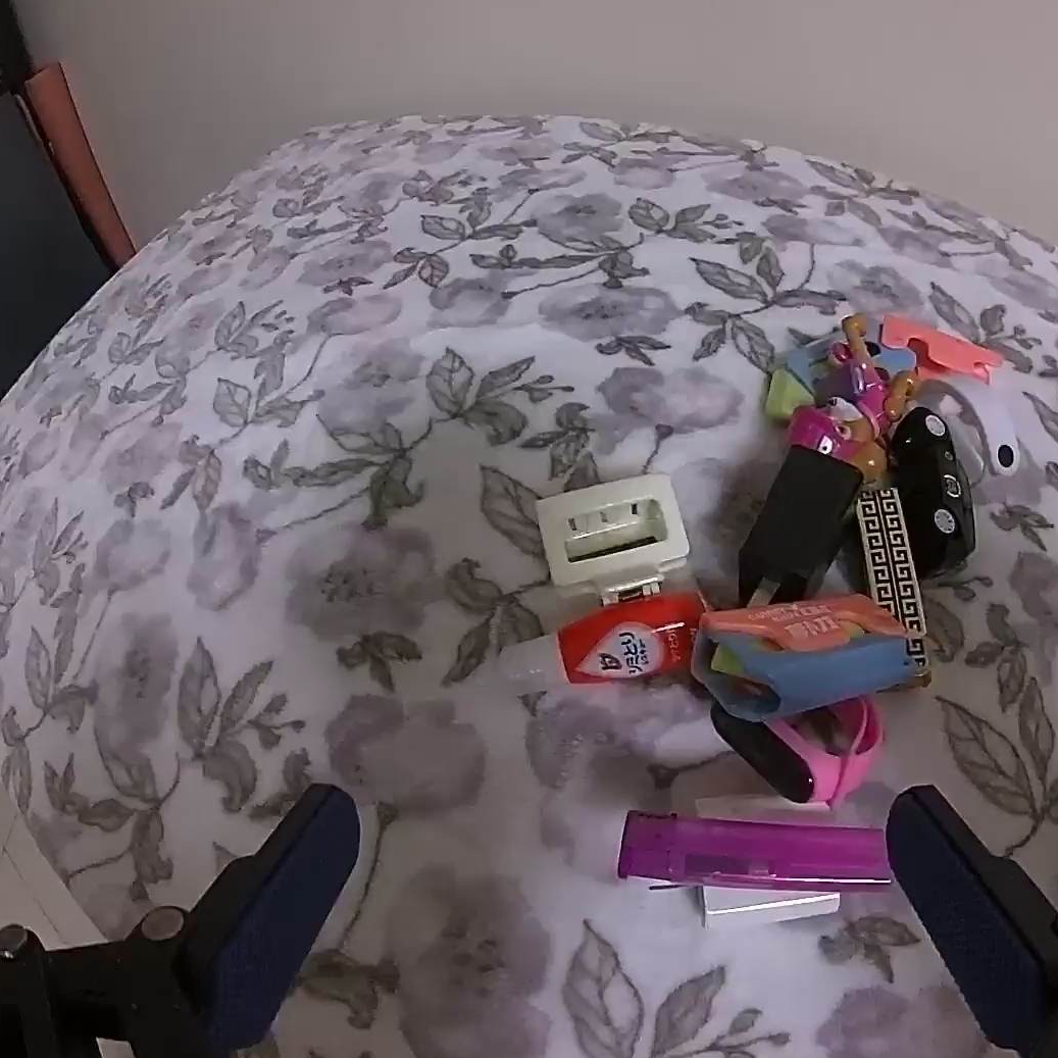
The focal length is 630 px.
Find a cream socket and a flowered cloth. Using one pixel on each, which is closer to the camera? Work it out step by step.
Cream socket: at (612, 534), depth ≈ 22.5 cm
Flowered cloth: at (316, 523), depth ≈ 26.2 cm
Compare the depths: 22.5 < 26.2
Closer: cream socket
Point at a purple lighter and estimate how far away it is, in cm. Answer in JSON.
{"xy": [750, 852], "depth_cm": 16.4}
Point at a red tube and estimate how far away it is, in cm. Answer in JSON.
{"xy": [633, 648], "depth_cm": 20.9}
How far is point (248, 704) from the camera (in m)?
0.225
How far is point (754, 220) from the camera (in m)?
0.355
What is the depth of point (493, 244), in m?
0.355
